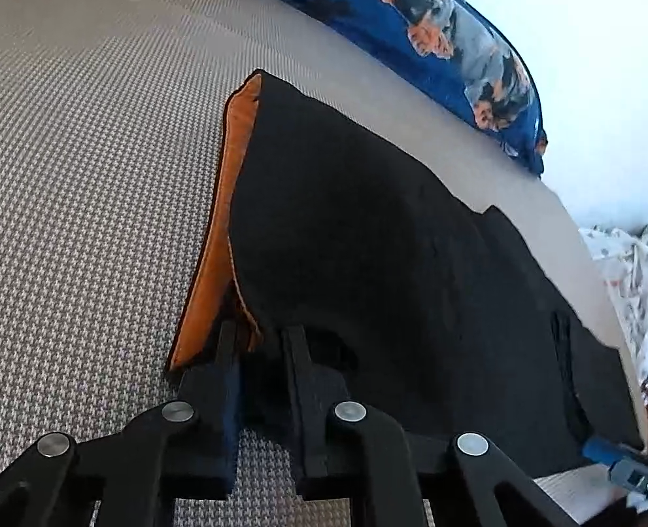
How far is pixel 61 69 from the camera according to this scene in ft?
0.485

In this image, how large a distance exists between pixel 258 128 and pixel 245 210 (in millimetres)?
46

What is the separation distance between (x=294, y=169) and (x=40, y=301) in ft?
0.362

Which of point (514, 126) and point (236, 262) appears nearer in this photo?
point (236, 262)

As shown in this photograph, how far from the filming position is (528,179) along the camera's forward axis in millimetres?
708

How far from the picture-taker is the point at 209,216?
0.521 ft

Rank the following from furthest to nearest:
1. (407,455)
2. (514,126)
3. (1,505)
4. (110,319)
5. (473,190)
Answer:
(514,126) > (473,190) > (110,319) > (407,455) > (1,505)

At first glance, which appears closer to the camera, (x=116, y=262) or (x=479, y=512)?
(x=479, y=512)

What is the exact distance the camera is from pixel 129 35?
0.641ft

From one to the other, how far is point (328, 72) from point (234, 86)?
0.483ft

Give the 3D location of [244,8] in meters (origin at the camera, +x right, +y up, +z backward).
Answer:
(-0.068, 0.246, -0.330)

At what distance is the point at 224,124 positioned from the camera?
190 millimetres

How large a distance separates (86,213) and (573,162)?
1.133 metres

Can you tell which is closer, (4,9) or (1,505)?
(1,505)

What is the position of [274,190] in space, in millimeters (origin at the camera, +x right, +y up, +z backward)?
(-19, 28, -156)

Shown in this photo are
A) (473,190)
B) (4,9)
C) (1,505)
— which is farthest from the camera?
(473,190)

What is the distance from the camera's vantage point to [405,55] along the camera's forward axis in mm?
497

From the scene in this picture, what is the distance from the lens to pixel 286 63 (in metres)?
0.300

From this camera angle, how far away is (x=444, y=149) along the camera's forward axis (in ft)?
1.401

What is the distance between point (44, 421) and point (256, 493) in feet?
0.219

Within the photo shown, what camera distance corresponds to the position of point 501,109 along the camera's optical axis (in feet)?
1.938

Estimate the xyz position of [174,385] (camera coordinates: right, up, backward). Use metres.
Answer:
(-0.045, -0.039, -0.114)

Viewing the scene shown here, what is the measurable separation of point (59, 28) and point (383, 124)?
0.903ft
